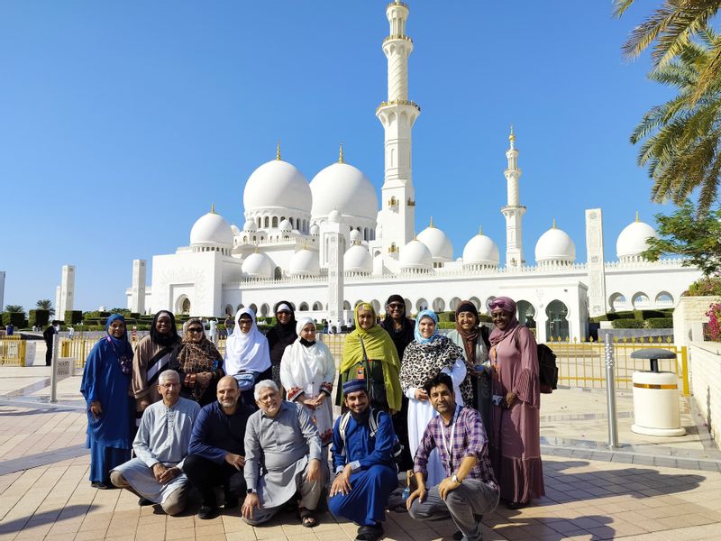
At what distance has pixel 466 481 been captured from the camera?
3.06 m

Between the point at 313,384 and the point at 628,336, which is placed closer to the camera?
the point at 313,384

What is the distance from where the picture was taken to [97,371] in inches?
172

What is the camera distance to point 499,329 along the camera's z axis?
398 cm

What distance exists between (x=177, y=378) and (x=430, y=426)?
1.78 m

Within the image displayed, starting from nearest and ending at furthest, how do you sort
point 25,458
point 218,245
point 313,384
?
point 313,384, point 25,458, point 218,245

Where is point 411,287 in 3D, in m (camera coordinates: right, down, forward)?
(2.87, 0.94, 31.59)

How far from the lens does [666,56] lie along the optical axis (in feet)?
21.0

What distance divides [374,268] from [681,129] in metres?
26.8

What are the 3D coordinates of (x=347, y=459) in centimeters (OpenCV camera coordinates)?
(-8, 117, 347)

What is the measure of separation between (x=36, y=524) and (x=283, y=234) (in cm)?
3619

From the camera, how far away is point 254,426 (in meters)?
3.53

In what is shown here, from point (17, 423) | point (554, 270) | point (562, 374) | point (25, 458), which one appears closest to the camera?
point (25, 458)

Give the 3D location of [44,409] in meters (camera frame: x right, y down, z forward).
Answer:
(-4.40, 1.94, 7.80)

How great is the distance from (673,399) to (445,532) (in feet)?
12.2

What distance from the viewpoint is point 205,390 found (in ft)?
14.4

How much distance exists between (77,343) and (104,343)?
483 inches

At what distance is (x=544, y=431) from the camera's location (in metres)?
6.15

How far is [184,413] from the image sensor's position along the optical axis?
3.87 m

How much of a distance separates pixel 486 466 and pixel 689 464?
8.38ft

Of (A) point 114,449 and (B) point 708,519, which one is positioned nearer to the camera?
(B) point 708,519

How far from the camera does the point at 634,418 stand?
6.68 m

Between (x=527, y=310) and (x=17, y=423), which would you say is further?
(x=527, y=310)
